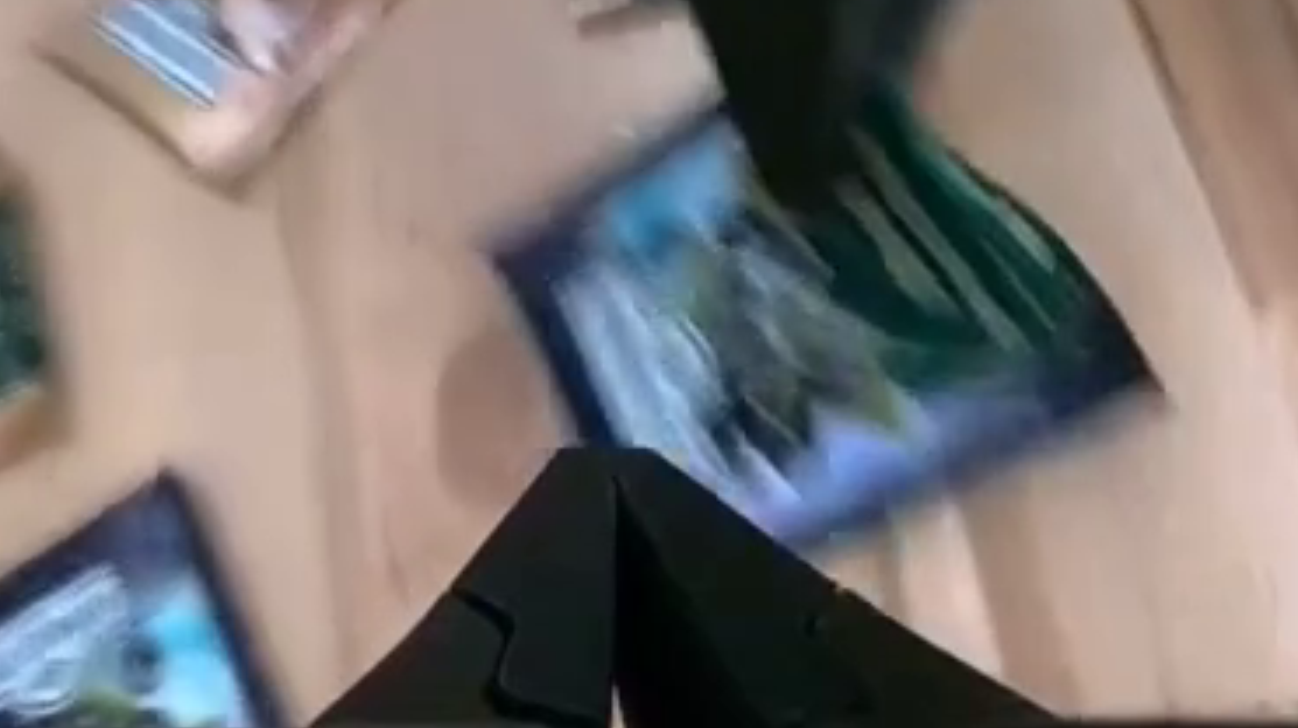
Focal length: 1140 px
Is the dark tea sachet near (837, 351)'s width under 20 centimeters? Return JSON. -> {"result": true}
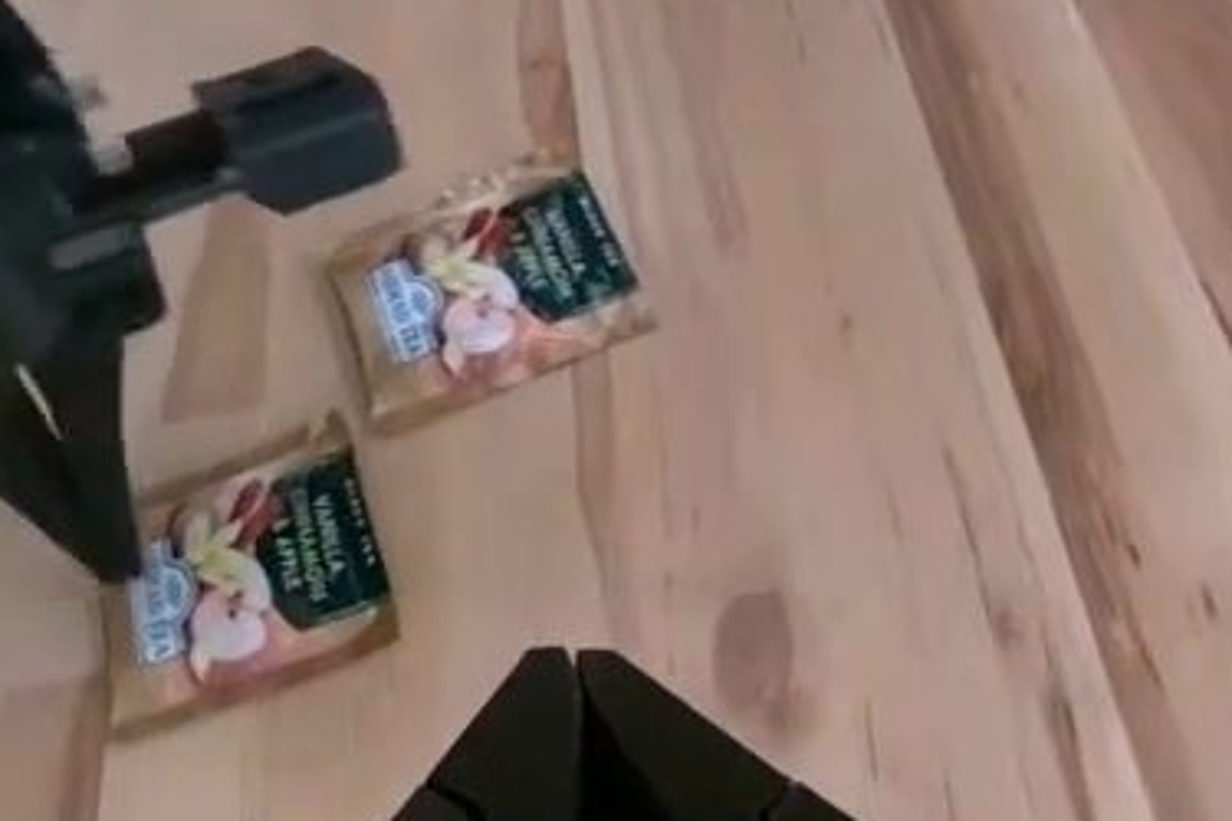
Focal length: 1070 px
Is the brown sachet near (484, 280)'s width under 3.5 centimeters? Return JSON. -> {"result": false}
